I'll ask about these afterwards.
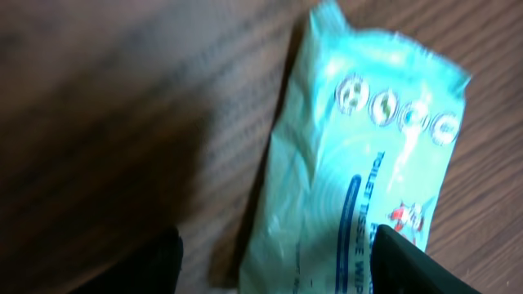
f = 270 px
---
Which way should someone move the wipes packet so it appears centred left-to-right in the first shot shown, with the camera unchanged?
left

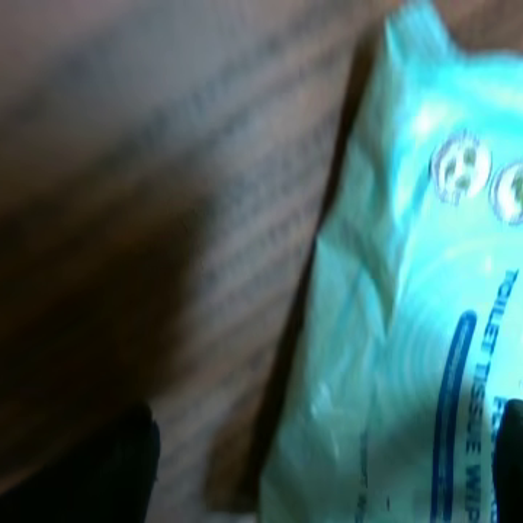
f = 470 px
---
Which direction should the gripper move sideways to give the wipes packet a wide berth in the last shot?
left

